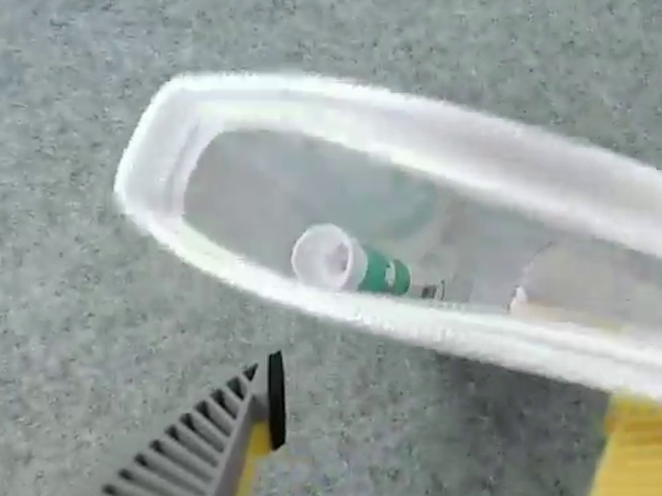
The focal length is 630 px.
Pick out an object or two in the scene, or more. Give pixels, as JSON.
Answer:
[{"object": "green-banded tube", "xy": [360, 264]}]

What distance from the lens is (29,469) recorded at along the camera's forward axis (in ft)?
0.95

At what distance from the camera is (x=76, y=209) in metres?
0.34

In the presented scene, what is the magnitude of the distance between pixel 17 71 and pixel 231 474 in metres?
0.34

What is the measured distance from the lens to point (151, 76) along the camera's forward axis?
0.37 m

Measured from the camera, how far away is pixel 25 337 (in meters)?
0.31

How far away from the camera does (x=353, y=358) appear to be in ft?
1.06

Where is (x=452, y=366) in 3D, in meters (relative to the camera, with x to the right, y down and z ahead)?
(0.063, 0.062, 0.327)

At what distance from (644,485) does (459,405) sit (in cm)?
23.3

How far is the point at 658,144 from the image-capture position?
385 millimetres

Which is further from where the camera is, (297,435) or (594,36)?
(594,36)

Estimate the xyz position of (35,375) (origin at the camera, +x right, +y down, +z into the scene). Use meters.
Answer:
(-0.146, 0.063, 0.305)

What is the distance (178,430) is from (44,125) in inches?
11.69

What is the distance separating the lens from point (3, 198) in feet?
1.09

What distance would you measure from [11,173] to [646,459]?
0.34m

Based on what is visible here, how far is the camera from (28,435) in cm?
29.5

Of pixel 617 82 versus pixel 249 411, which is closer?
pixel 249 411

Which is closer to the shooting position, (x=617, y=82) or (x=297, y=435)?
(x=297, y=435)
